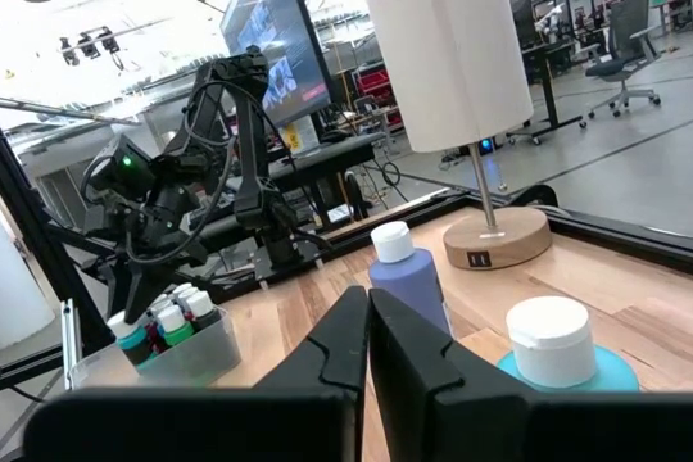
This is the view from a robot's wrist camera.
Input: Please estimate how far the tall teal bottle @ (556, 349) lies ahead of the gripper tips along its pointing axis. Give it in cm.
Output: Around 4.7 cm
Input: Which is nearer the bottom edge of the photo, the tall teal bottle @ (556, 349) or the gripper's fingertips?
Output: The tall teal bottle @ (556, 349)
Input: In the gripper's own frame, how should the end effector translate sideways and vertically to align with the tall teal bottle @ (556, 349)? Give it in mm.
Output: 83 mm right; 49 mm down
